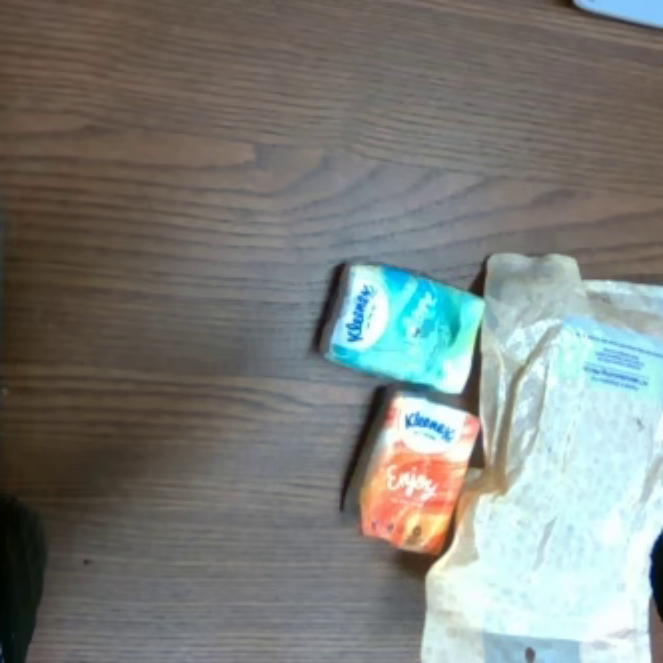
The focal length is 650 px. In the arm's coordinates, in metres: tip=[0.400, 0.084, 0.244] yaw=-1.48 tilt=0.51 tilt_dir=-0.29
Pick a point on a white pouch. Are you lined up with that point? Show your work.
White pouch: at (590, 344)
Spot straight below the gripper: (239, 376)
Error right in the picture ≈ 0.177 m
Error up in the picture ≈ 0.019 m
Picture right, in the arm's axes = (cos(yaw), sin(yaw)) = (cos(-1.48), sin(-1.48)) = (0.091, -0.996)
Picture up, in the arm's axes = (-sin(yaw), cos(yaw)) = (0.996, 0.091)
Move = error right * picture right + error up * picture up = 0.177 * (0.091, -0.996) + 0.019 * (0.996, 0.091) = (0.035, -0.175) m
Goal = tip + move = (0.400, 0.084) + (0.035, -0.175) = (0.435, -0.091) m
Length of the move = sqrt(0.035^2 + (-0.175)^2) = 0.178 m
Lined up (within 0.02 m)? 0.178 >= 0.02, so no
